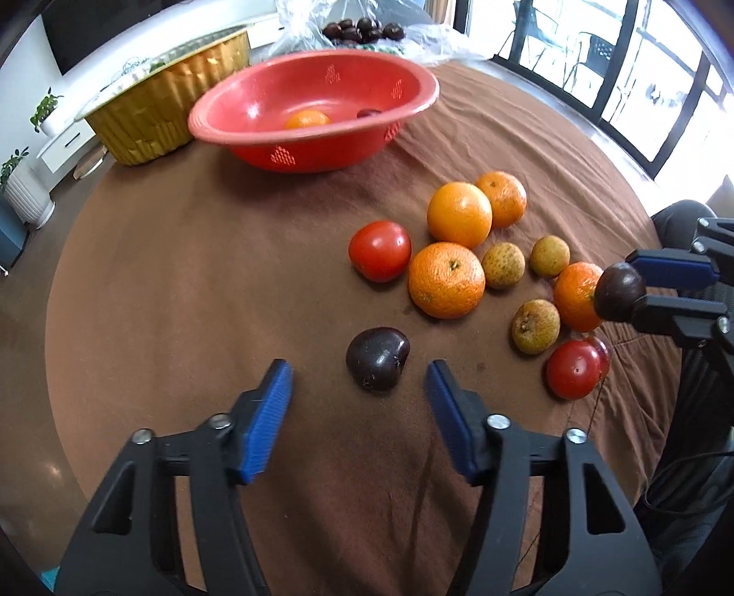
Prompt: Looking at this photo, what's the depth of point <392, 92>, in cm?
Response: 21.0 cm

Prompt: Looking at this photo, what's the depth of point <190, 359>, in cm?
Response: 13.6 cm

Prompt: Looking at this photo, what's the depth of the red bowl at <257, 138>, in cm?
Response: 12.9 cm

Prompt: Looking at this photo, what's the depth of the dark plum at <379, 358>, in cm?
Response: 11.5 cm

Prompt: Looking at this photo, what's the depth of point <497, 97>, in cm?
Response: 26.8 cm

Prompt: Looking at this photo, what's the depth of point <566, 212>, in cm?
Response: 17.8 cm

